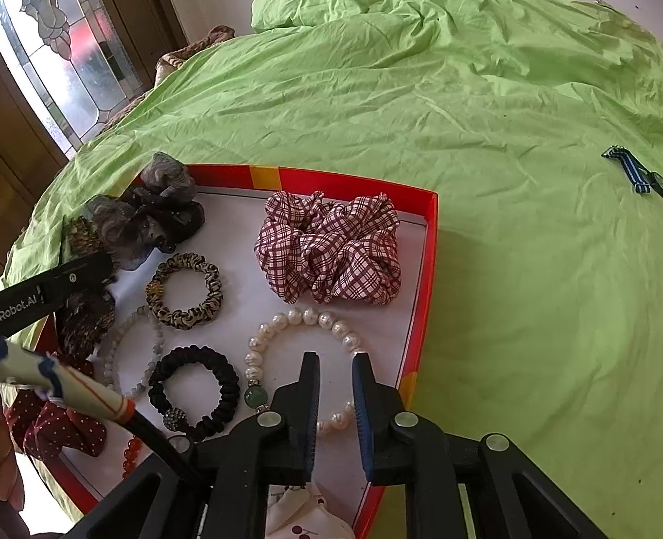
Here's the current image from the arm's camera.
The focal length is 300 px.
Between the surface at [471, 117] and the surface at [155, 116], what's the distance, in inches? 18.1 in.
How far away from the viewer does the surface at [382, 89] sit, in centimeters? 31.3 cm.
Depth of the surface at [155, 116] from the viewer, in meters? 0.382 m.
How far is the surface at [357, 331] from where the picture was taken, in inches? 6.3 in.
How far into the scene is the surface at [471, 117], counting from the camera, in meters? 0.262 m.
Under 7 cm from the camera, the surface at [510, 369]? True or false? False.
